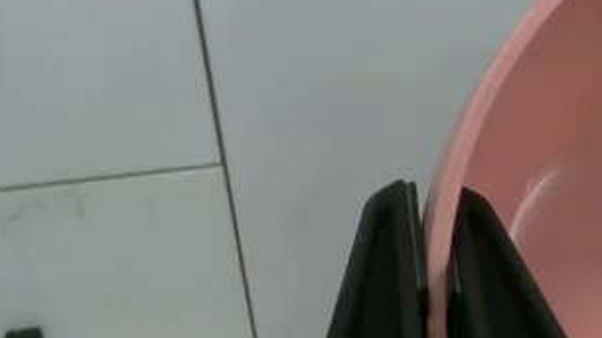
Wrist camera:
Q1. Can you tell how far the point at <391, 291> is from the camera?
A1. 8.7 cm.

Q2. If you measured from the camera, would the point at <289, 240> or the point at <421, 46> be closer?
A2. The point at <421, 46>.

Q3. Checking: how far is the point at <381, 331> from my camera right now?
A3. 8.1 cm.

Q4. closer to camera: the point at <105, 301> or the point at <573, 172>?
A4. The point at <573, 172>.

